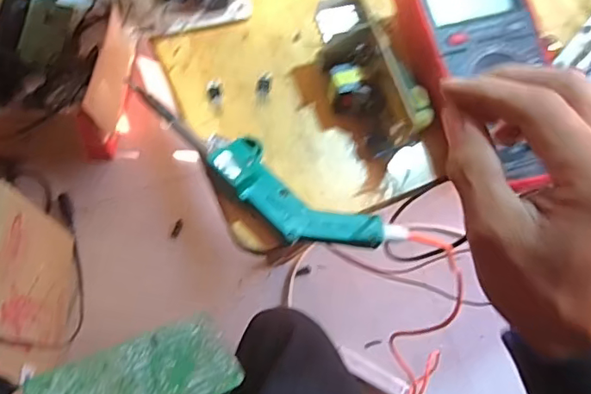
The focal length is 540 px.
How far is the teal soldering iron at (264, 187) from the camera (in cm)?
38.4
